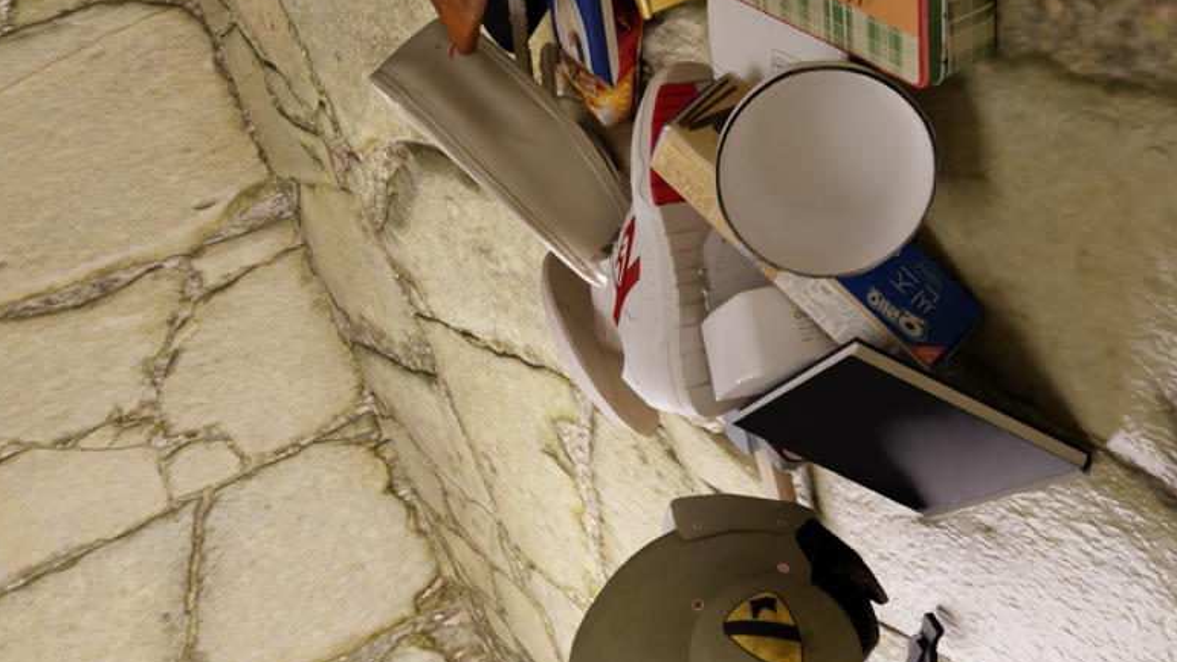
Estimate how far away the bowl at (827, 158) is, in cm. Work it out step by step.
Edges: (715, 169), (938, 169)
Actual span ≈ 11.8 cm
Span in the image = 938 - 715 = 223 px
Focal length ≈ 1400 px
Depth = focal length * actual span / span in the image = 1400 * 11.8 / 223 = 74.1 cm
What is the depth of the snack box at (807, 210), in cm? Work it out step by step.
Edges: (713, 80), (976, 322)
Actual span ≈ 20.9 cm
Span in the image = sqrt((976 - 713)^2 + (322 - 80)^2) = 357 px
Depth = focal length * actual span / span in the image = 1400 * 20.9 / 357 = 82.0 cm
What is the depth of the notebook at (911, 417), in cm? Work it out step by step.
Edges: (734, 420), (1089, 465)
Actual span ≈ 21.4 cm
Span in the image = sqrt((1089 - 734)^2 + (465 - 420)^2) = 358 px
Depth = focal length * actual span / span in the image = 1400 * 21.4 / 358 = 83.7 cm
